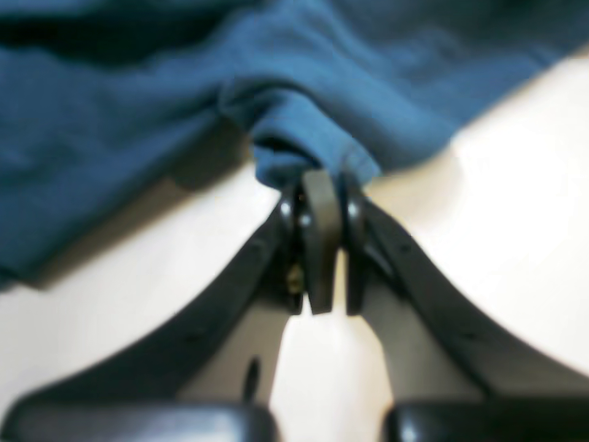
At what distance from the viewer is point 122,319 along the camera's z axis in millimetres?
184

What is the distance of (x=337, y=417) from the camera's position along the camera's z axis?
17.0 centimetres

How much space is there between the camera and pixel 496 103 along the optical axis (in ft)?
0.60

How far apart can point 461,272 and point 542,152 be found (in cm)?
8.7

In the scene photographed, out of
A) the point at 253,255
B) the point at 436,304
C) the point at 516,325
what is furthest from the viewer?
the point at 516,325

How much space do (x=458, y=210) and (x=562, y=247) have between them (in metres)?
0.06

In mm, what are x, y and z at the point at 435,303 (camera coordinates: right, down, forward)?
(27, 16, 61)

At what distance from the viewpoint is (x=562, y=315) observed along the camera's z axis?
16.8 cm

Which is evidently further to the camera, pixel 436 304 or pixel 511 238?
pixel 511 238

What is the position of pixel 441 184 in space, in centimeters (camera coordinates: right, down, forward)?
(8.4, -2.1, 18.4)

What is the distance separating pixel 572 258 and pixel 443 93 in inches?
4.67

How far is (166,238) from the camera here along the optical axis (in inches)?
7.45

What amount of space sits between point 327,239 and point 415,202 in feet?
0.36

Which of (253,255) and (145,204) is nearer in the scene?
(253,255)

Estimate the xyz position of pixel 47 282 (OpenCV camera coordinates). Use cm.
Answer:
(-12.8, 3.2, 19.1)

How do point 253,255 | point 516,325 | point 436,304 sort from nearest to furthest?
1. point 436,304
2. point 253,255
3. point 516,325

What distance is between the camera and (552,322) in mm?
168

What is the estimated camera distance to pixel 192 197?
0.19 meters

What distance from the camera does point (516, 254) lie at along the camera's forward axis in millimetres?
175

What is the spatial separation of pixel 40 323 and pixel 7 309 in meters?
0.02

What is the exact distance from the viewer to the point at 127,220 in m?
0.19

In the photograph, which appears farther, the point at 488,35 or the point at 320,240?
the point at 488,35

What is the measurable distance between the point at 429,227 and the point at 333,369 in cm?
9.2
